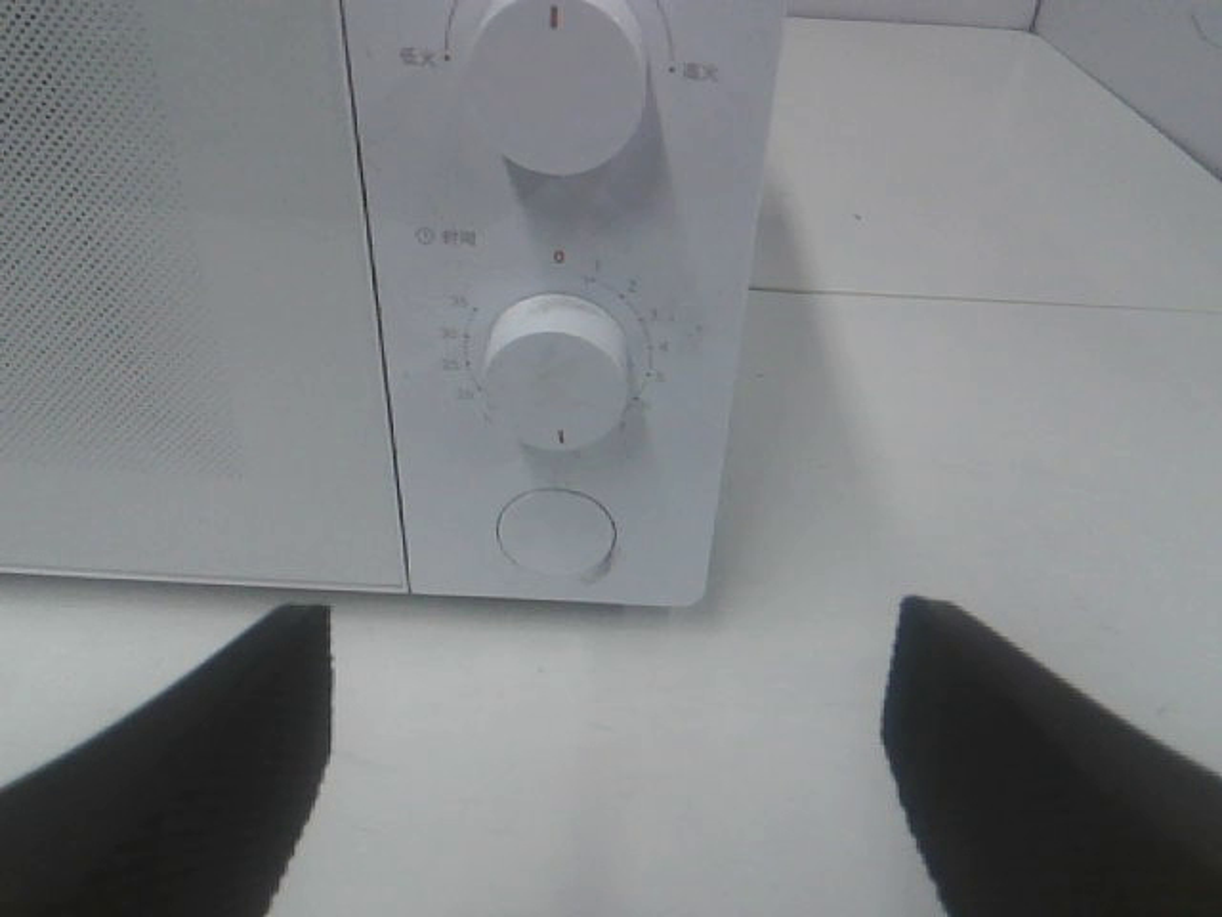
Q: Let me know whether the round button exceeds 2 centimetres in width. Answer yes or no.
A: yes
